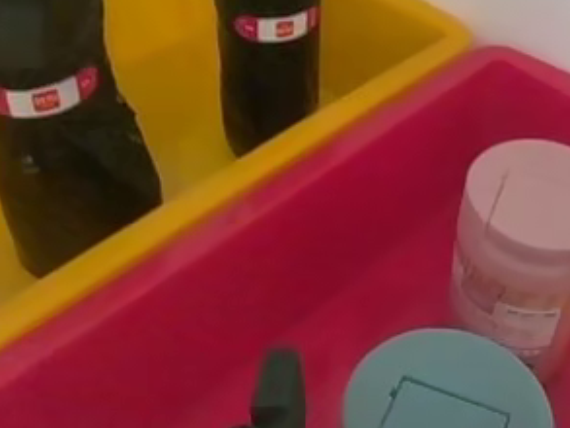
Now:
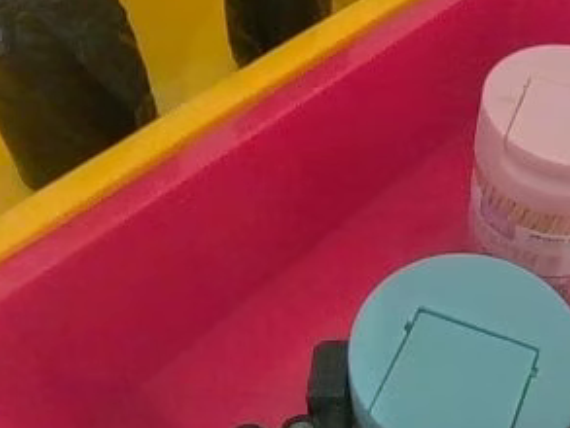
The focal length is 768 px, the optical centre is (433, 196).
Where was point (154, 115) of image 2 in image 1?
[156, 202]
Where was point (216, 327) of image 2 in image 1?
[212, 394]
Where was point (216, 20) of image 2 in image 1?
[209, 100]
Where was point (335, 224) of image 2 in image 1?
[323, 297]
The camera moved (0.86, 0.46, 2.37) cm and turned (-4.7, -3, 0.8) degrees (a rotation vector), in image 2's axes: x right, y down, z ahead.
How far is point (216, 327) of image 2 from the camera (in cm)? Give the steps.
In image 1: (212, 394)
Lens distortion: small
With the camera's turn undone = (212, 394) rotated by (4.7, 3, -0.8) degrees = (261, 329)
Disparity in x = 261 - 216 = 45 px
Pixels from centre = 261 - 433 = -172 px
Depth = (focal length * move right - pixels from centre * move ahead) / disparity = (768 * 0.86 - (-172) * 2.37) / 45 = (660.48 - (-407.64)) / 45 = 1068.12 / 45 = 23.7 cm
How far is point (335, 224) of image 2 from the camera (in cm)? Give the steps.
In image 1: (323, 297)
Lens distortion: small
With the camera's turn undone = (323, 297) rotated by (4.7, 3, -0.8) degrees = (365, 234)
Disparity in x = 365 - 335 = 30 px
Pixels from centre = 365 - 433 = -68 px
Depth = (focal length * move right - pixels from centre * move ahead) / disparity = (768 * 0.86 - (-68) * 2.37) / 30 = (660.48 - (-161.16)) / 30 = 821.64 / 30 = 27.4 cm
